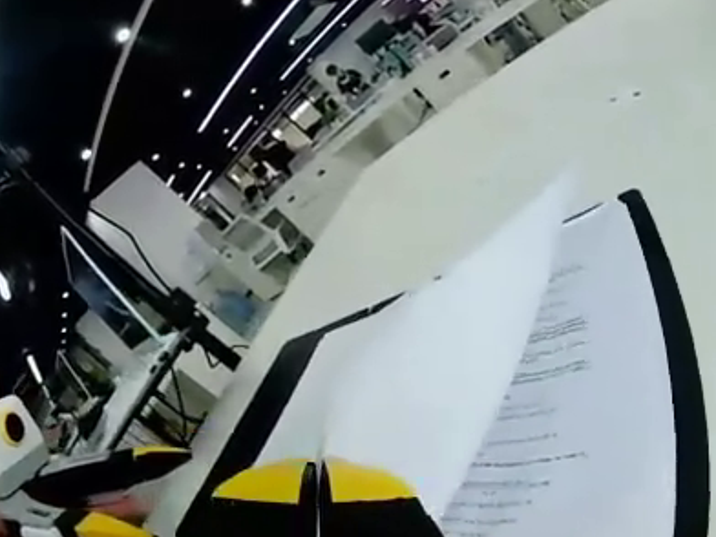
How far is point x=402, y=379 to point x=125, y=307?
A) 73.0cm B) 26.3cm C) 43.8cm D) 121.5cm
C) 43.8cm
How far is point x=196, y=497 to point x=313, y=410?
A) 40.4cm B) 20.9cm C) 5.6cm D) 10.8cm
B) 20.9cm
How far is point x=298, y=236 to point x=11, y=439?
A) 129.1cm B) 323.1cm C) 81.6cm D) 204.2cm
B) 323.1cm
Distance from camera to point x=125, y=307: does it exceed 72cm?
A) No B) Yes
A) No
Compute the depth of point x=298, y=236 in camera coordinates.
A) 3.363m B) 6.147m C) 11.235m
A) 3.363m
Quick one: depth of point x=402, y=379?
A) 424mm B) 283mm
B) 283mm
